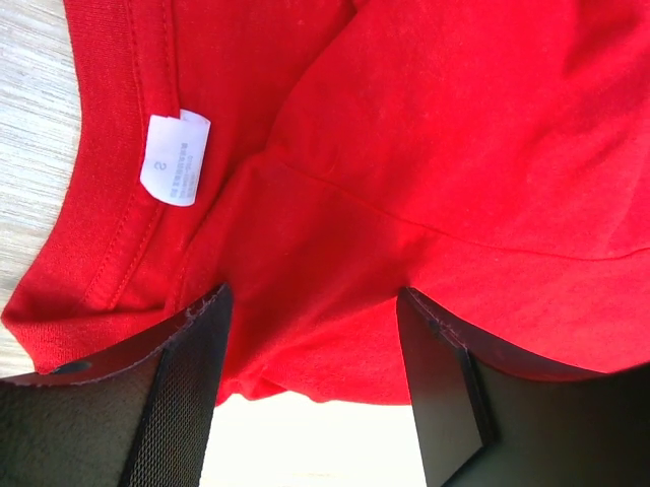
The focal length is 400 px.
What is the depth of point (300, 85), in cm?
11.9
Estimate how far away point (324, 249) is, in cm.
14.3
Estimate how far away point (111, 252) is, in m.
0.13
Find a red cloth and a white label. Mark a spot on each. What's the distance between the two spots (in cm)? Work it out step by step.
Red cloth: pixel (450, 149), depth: about 13.4 cm
White label: pixel (177, 141), depth: about 11.8 cm
Offset in the image plane: about 8.6 cm
Depth offset = 13.4 - 11.8 = 1.6 cm
Straight-line distance = sqrt(offset in the image plane^2 + depth offset^2) = sqrt(8.6^2 + 1.6^2) = 8.7 cm
